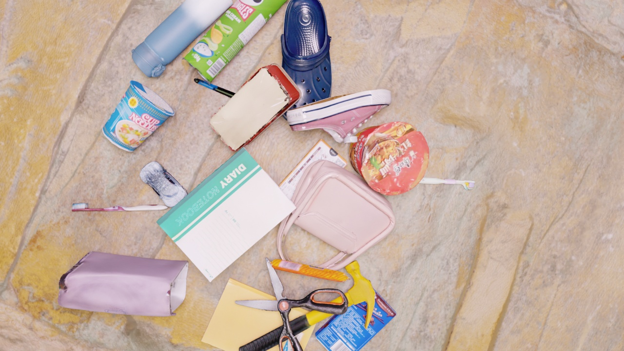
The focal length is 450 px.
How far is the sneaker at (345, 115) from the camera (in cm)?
84.9
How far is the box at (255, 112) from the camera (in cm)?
83.5
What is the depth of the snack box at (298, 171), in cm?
91.1
